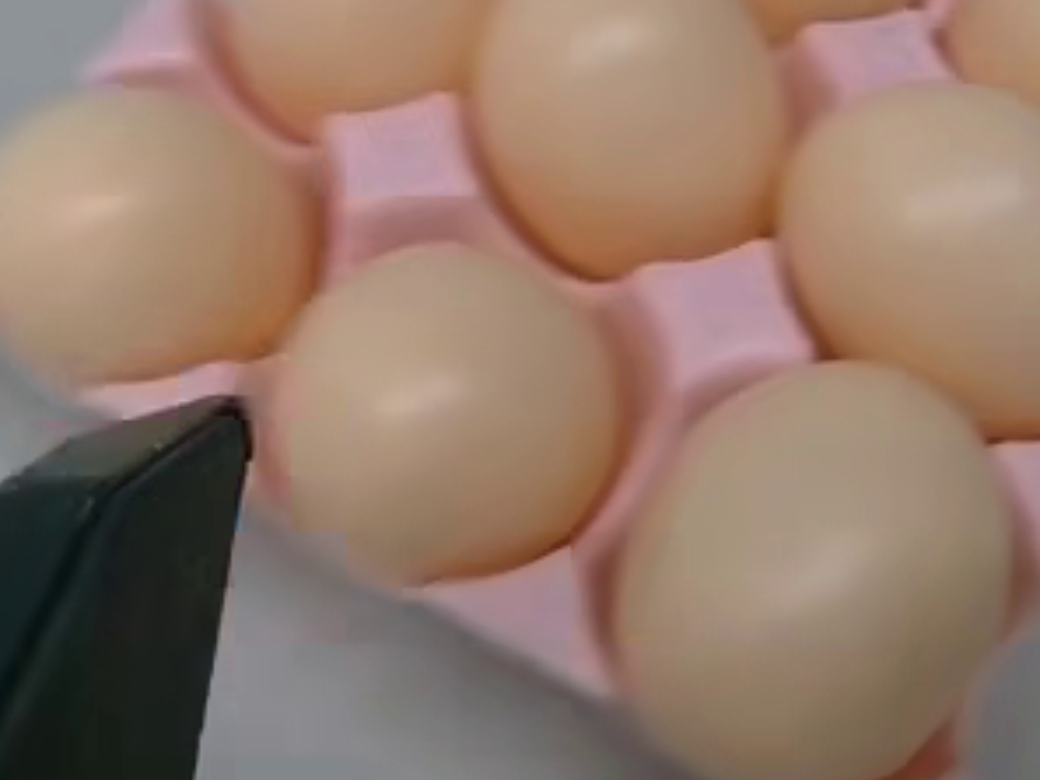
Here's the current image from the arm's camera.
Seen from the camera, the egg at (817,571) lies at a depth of thirteen centimetres.
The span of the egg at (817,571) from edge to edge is four centimetres.
